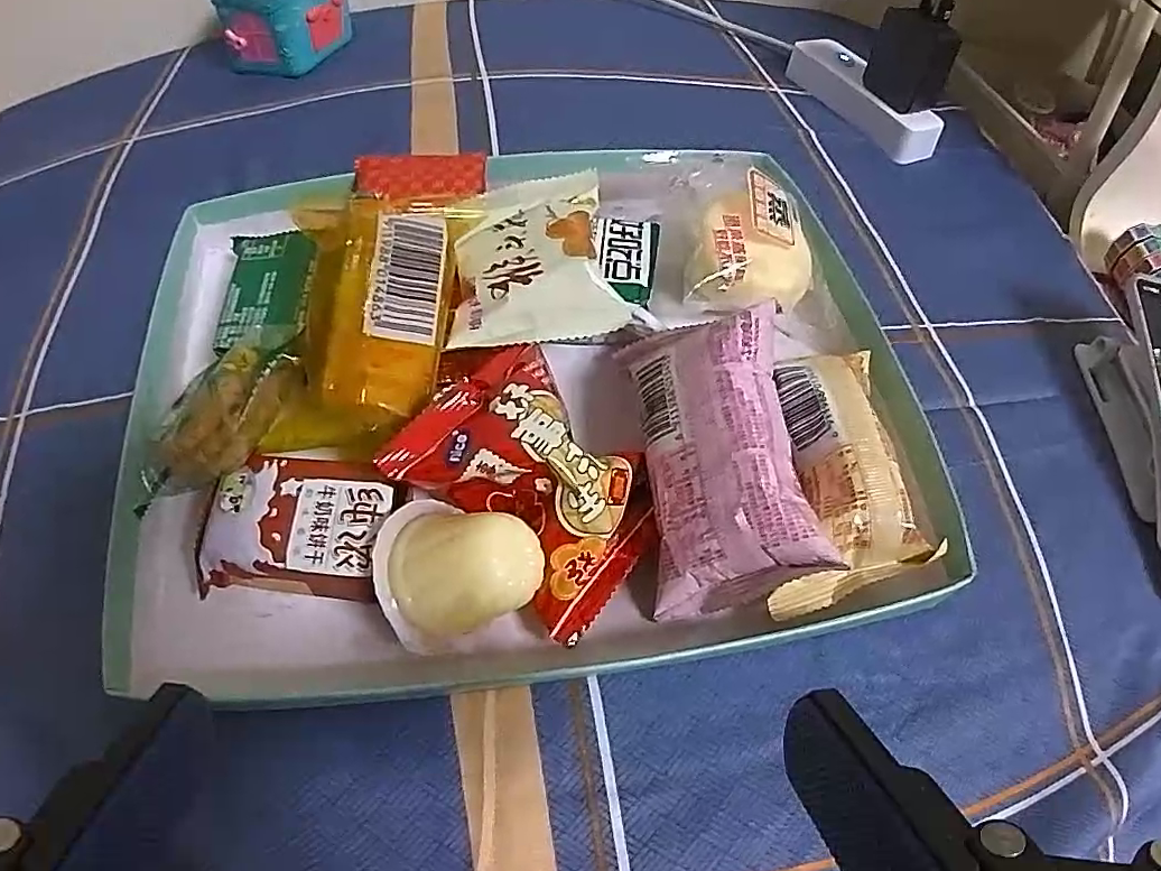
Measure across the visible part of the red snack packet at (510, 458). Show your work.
Real size ≈ 8.3 cm
Edge pixels: (440, 390), (628, 573)
Size in the image = √((628 - 440)² + (573 - 390)²) = 262 px
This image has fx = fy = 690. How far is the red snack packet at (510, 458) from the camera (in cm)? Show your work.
Distance = focal length × real size / size in the image = 690 × 8.3 / 262 = 21.9 cm
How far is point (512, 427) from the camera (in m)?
0.202
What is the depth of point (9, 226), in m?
0.347
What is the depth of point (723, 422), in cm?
19.8
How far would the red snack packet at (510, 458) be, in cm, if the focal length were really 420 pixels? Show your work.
Distance = focal length × real size / size in the image = 420 × 8.3 / 262 = 13.3 cm
